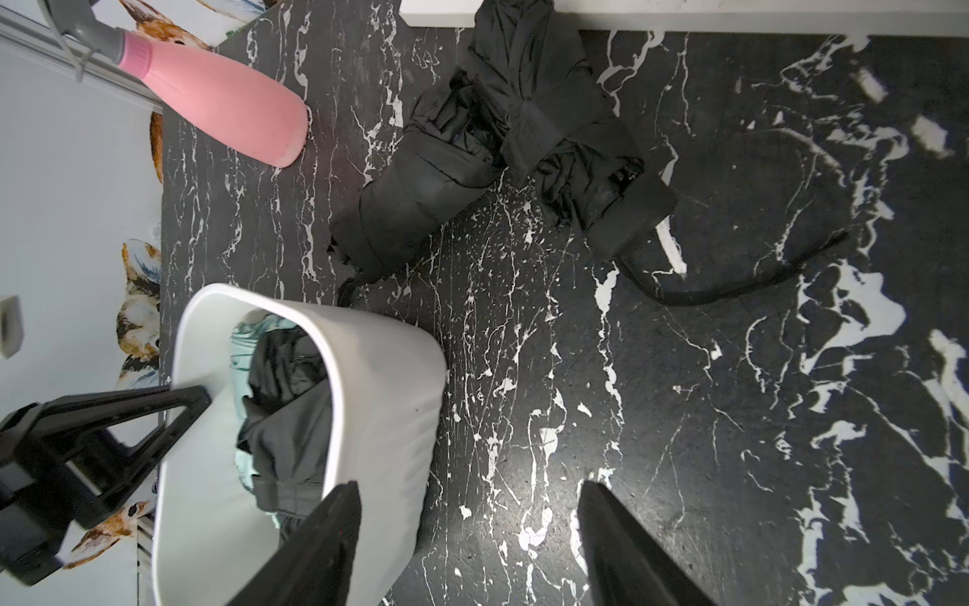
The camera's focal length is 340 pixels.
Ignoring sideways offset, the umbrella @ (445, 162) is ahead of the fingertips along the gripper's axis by 192 mm.
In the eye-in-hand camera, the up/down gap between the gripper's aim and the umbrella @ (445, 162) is 66 mm up.
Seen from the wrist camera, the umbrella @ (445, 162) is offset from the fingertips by 19 mm to the left.
